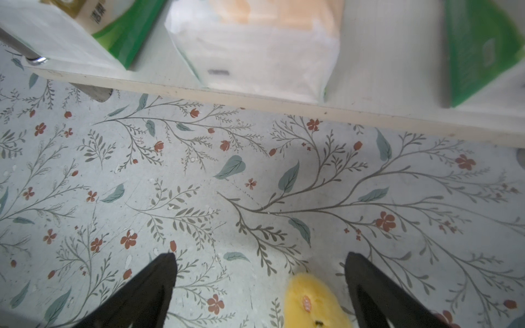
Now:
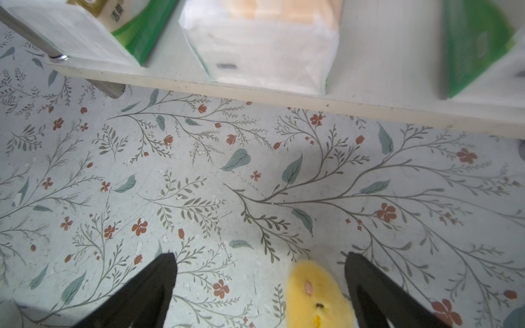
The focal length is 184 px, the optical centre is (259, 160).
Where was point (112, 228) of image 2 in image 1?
[100, 241]
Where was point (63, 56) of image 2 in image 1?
[42, 59]
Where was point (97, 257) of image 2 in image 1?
[83, 273]
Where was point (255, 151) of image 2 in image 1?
[250, 158]
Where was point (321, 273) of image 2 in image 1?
[320, 288]
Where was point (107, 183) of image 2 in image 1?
[94, 192]
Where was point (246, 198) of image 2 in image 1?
[241, 208]
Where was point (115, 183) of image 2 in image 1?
[102, 193]
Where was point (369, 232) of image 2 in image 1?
[368, 242]
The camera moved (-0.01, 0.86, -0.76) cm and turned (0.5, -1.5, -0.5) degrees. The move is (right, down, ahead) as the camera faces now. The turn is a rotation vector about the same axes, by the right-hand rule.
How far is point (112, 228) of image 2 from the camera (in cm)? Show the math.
Match in image 1: (100, 241)
Lens distortion: small, but non-square pixels can throw off triangulation
Depth ≈ 20.0 cm
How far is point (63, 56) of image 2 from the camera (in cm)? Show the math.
Match in image 1: (42, 59)
Lens distortion: small, but non-square pixels can throw off triangulation
Depth ≈ 18.9 cm
